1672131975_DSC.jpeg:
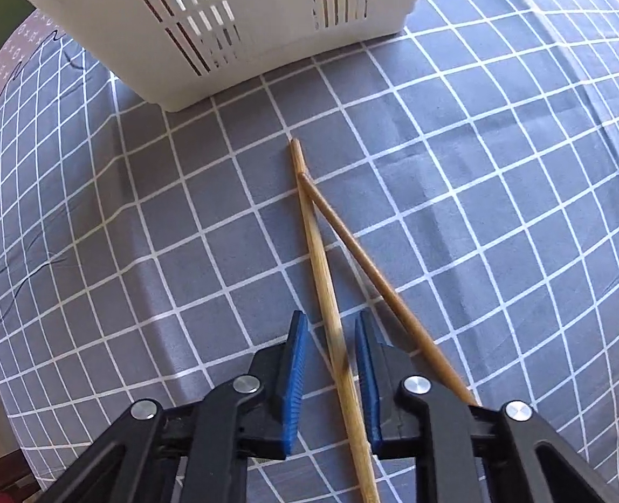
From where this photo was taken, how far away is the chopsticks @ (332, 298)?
The chopsticks @ (332, 298) sit 13.1 cm from the camera.

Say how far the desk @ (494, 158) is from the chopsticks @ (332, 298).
distance from the desk @ (494, 158) to the chopsticks @ (332, 298) is roughly 9.6 cm

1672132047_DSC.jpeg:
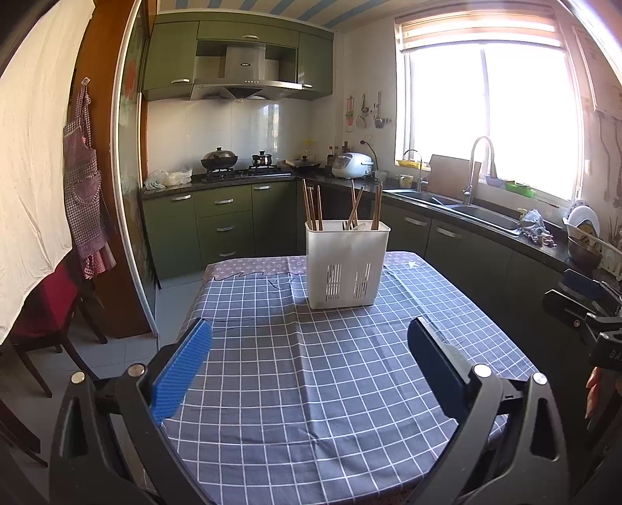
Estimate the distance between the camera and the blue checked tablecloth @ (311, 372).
The blue checked tablecloth @ (311, 372) has a depth from the camera of 31.0 cm.

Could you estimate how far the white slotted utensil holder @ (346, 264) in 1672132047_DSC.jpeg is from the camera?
The estimated depth of the white slotted utensil holder @ (346, 264) in 1672132047_DSC.jpeg from the camera is 41.2 cm.

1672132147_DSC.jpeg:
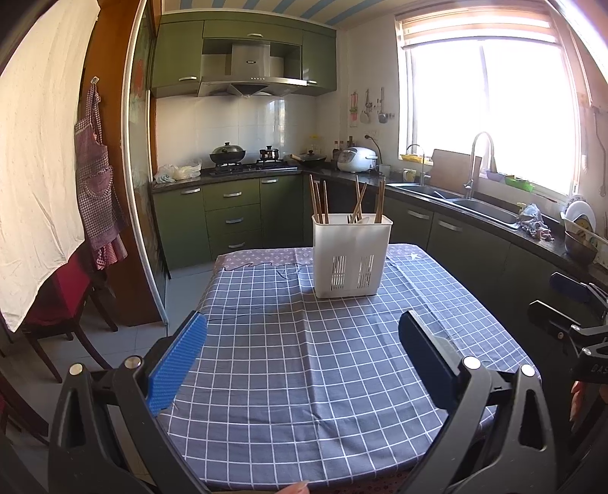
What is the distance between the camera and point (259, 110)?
In this image, the depth of point (259, 110) is roughly 207.0 cm.

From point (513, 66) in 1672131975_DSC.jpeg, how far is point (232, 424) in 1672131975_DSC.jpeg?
The 3D distance between point (513, 66) in 1672131975_DSC.jpeg and point (232, 424) in 1672131975_DSC.jpeg comes to 19.5 cm.

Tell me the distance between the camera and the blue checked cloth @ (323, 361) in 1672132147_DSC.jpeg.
The camera is separated from the blue checked cloth @ (323, 361) in 1672132147_DSC.jpeg by 31.8 cm.

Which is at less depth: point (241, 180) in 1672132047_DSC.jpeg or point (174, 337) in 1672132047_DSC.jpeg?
Looking at point (241, 180) in 1672132047_DSC.jpeg and point (174, 337) in 1672132047_DSC.jpeg, what sits nearer the lens is point (174, 337) in 1672132047_DSC.jpeg.

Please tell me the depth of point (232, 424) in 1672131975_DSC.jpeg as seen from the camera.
Relative to the camera, point (232, 424) in 1672131975_DSC.jpeg sits at a depth of 6.6 cm.

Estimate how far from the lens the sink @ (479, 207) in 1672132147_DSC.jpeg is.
The range from the camera to the sink @ (479, 207) in 1672132147_DSC.jpeg is 102.8 cm.

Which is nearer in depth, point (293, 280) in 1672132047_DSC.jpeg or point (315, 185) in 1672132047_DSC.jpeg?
Between point (293, 280) in 1672132047_DSC.jpeg and point (315, 185) in 1672132047_DSC.jpeg, the one that comes first in depth is point (293, 280) in 1672132047_DSC.jpeg.

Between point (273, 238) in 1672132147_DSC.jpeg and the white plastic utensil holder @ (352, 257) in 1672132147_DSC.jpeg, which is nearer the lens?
Checking the white plastic utensil holder @ (352, 257) in 1672132147_DSC.jpeg against point (273, 238) in 1672132147_DSC.jpeg, the one with less depth is the white plastic utensil holder @ (352, 257) in 1672132147_DSC.jpeg.

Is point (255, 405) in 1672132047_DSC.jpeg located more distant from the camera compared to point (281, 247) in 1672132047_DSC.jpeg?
no

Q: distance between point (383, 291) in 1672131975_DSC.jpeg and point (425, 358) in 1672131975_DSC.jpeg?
The direct distance between point (383, 291) in 1672131975_DSC.jpeg and point (425, 358) in 1672131975_DSC.jpeg works out to 3.5 cm.

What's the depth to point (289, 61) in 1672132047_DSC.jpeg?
The depth of point (289, 61) in 1672132047_DSC.jpeg is 175.5 cm.

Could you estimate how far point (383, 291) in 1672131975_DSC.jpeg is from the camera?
As far as I can tell, point (383, 291) in 1672131975_DSC.jpeg is 12.9 cm from the camera.

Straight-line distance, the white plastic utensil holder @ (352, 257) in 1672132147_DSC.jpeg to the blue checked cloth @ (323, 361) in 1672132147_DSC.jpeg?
The Euclidean distance from the white plastic utensil holder @ (352, 257) in 1672132147_DSC.jpeg to the blue checked cloth @ (323, 361) in 1672132147_DSC.jpeg measures 19.4 cm.

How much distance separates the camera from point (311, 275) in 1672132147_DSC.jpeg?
Point (311, 275) in 1672132147_DSC.jpeg lies at roughly 54.6 cm from the camera.

